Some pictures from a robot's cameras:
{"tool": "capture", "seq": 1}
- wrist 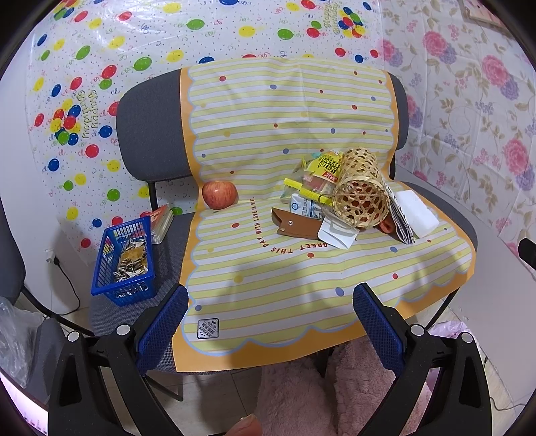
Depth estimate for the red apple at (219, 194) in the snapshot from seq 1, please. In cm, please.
Somewhere near 44.6 centimeters.
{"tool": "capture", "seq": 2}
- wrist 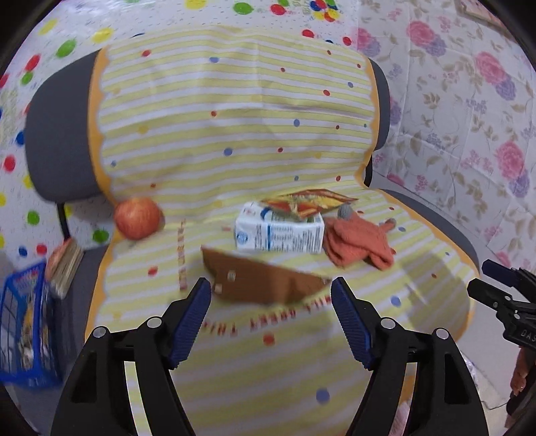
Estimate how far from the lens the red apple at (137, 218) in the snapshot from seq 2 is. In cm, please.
It's about 26.6 centimeters away.
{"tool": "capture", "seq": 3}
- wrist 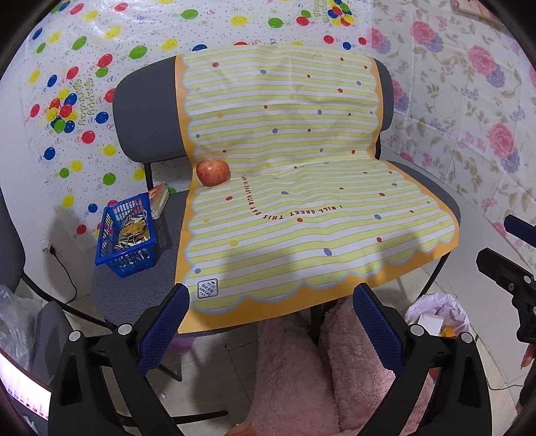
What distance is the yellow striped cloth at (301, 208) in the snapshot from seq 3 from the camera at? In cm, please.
36.6 centimeters, roughly.
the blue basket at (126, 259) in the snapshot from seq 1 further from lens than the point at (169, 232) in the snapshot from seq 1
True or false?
false
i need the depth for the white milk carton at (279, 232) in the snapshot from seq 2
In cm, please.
It's about 24.1 centimeters away.
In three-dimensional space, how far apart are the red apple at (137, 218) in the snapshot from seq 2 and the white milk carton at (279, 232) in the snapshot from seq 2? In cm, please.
About 21.4 centimeters apart.
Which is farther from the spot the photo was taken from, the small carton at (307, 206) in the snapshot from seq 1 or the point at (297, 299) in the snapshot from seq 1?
The small carton at (307, 206) in the snapshot from seq 1 is the more distant one.
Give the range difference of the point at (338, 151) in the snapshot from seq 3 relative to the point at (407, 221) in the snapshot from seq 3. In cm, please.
24.1 centimeters behind.
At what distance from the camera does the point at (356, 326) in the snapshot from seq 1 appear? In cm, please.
I'd say 23.5 centimeters.
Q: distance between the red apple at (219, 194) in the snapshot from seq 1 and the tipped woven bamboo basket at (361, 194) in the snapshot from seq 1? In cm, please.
The distance is about 29.6 centimeters.
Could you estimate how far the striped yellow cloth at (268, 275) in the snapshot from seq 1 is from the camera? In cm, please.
Estimated at 29.1 centimeters.
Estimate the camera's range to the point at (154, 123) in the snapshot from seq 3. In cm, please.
It's 39.8 centimeters away.
